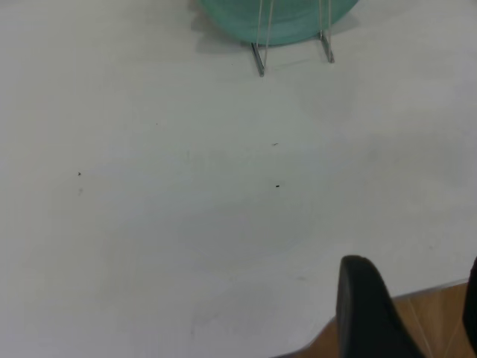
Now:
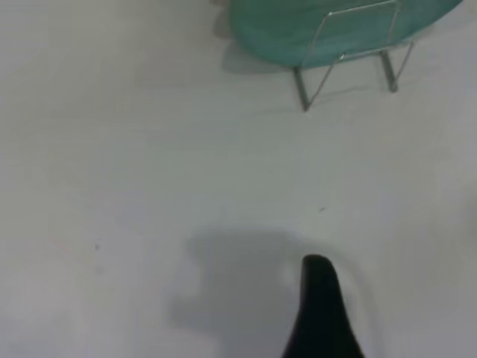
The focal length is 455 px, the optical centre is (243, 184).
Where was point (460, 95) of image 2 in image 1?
[384, 64]
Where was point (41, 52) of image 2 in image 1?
[54, 42]
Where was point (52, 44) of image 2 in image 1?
[63, 36]
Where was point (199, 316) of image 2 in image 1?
[162, 228]
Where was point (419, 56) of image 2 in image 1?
[351, 40]
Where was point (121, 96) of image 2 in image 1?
[113, 68]
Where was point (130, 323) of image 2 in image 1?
[99, 234]
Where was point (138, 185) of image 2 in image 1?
[119, 129]
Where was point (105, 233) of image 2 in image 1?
[86, 164]
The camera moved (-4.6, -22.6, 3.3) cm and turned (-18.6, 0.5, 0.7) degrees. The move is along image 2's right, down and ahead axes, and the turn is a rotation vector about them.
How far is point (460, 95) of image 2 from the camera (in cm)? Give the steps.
Match in image 1: (384, 64)
Lens distortion: small
With the camera's turn undone = (384, 64) rotated by (18.6, -0.5, -0.7) degrees = (399, -117)
Shift in y = -117 − 95 = -212 px
Pixels from centre = -117 − 184 = -301 px
Depth = (focal length × move down − pixels from centre × move ahead) ÷ shift = (455 × (-22.6) − (-301) × 3.3) ÷ (-212) = (-10283 − (-993.3)) ÷ (-212) = -9289.7 ÷ (-212) = 43.8 cm
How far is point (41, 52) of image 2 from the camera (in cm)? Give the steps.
Match in image 1: (54, 42)
Lens distortion: small
With the camera's turn undone = (54, 42) rotated by (18.6, -0.5, -0.7) degrees = (12, -144)
Shift in y = -144 − 52 = -196 px
Pixels from centre = -144 − 184 = -328 px
Depth = (focal length × move down − pixels from centre × move ahead) ÷ shift = (455 × (-22.6) − (-328) × 3.3) ÷ (-196) = (-10283 − (-1082.4)) ÷ (-196) = -9200.6 ÷ (-196) = 46.9 cm
